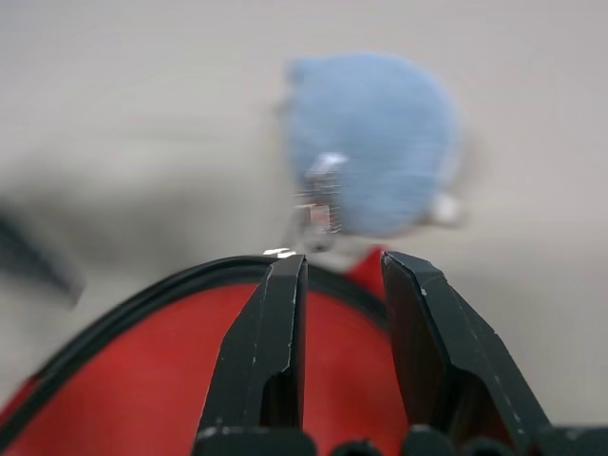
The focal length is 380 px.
Query: How far is point <404, 241> located from the little metal clip near <319, 194>? Tell me briefly.
Result: I get 4.3 centimeters.
